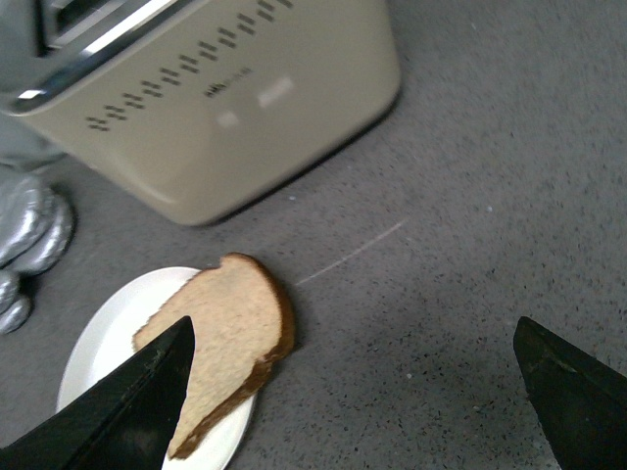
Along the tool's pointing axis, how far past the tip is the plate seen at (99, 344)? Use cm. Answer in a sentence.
Projected onto the approach axis, the distance from the fingertips to the plate seen at (99, 344) comes to 17.4 cm.
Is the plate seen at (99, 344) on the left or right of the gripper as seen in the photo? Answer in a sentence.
Measured against the claw, the plate seen at (99, 344) lies left.
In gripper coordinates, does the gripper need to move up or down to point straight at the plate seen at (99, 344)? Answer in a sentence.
For pointing at the plate seen at (99, 344), the required vertical shift in the tool frame is down.
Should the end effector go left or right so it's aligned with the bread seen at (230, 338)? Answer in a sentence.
With respect to the fingers, the bread seen at (230, 338) is located on the left.
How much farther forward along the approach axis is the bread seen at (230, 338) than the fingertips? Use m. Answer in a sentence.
Along where the gripper points, the separation between its tips and the bread seen at (230, 338) is 0.127 m.
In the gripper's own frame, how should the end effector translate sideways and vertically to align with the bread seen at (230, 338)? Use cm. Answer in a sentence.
To center the bread seen at (230, 338) on the tool axis, the gripper moves 6.7 cm to the left and 12.8 cm down.
